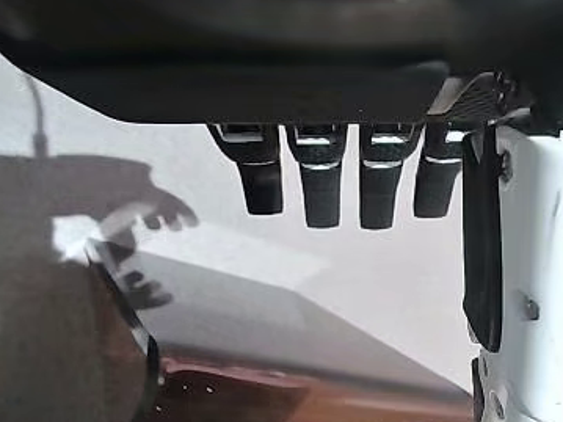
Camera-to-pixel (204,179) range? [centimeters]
64cm
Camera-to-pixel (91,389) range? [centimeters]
56cm
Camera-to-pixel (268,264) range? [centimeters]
67cm
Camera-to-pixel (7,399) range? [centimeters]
53cm
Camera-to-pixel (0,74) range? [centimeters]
55cm
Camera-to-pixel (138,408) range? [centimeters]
27cm
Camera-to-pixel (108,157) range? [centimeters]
59cm
